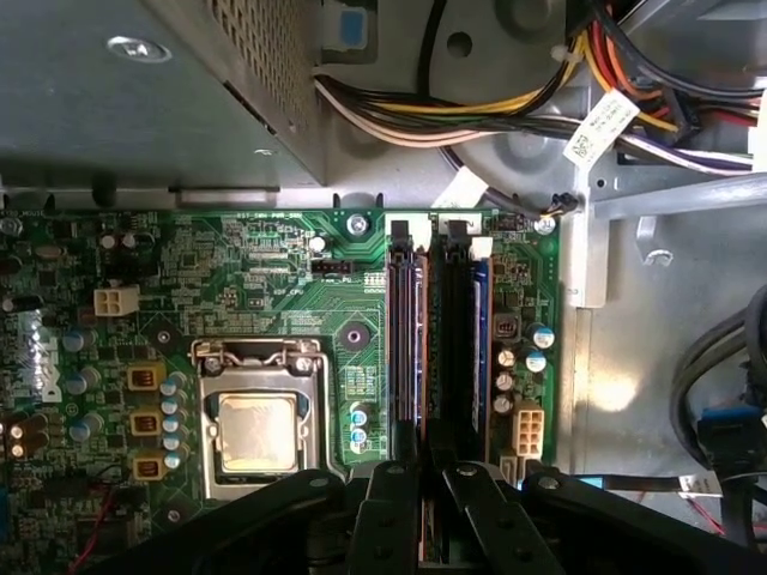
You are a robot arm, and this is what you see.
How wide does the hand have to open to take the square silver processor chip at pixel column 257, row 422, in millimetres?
~30 mm
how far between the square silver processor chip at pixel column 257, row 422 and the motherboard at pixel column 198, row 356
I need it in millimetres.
~34 mm
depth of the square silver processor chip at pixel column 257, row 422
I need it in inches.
~7.3 in
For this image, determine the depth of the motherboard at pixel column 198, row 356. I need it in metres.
~0.184 m
